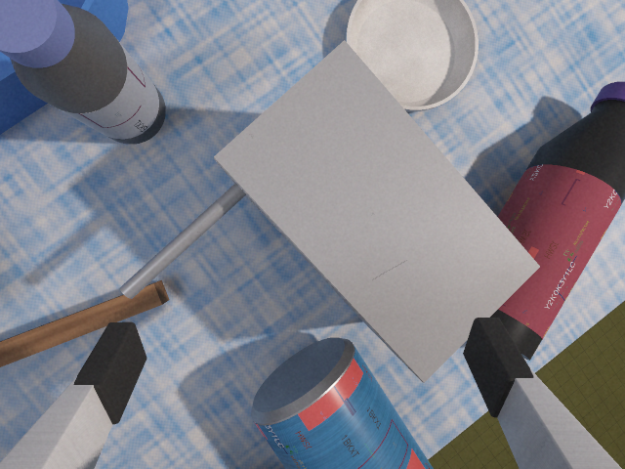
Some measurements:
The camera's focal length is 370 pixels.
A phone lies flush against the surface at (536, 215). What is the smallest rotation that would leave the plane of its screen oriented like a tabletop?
50°

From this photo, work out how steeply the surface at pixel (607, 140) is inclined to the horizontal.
34°

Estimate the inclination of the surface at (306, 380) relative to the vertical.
0°

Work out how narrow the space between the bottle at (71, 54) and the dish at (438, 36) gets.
12.8 centimeters

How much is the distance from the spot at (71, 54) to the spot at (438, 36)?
23.5 centimeters

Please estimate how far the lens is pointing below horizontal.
84°

